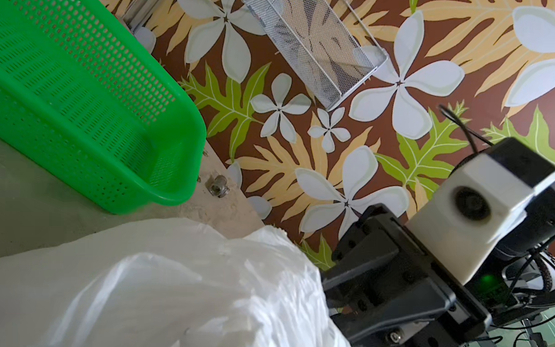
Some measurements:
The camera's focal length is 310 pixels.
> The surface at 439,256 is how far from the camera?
0.209 metres.
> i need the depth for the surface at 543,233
0.219 metres.
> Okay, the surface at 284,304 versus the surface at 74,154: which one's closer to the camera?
The surface at 284,304.
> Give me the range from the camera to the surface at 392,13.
0.669 metres.
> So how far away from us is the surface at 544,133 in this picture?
0.647 metres.
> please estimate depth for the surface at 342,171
0.758 metres.
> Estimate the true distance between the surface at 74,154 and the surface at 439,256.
0.354 metres.
